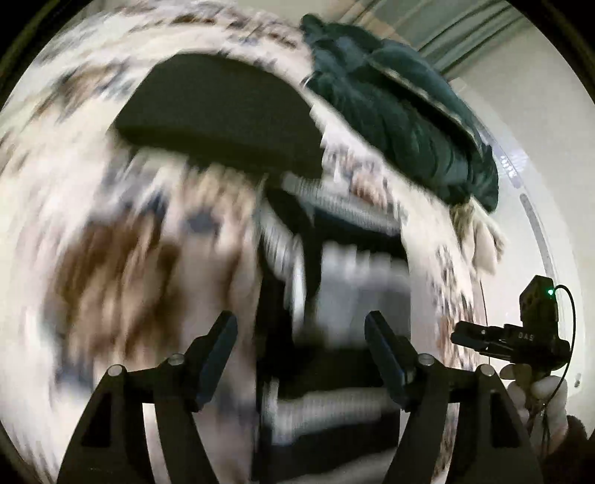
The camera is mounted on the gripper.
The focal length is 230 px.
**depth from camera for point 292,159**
Looks like 10.5 inches.

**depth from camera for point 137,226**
Looks like 6.5 inches.

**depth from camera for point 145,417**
Looks like 4.4 inches.

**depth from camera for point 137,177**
Looks like 7.0 inches.

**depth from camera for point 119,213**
Looks like 6.2 inches.

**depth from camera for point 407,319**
Looks like 12.3 inches.

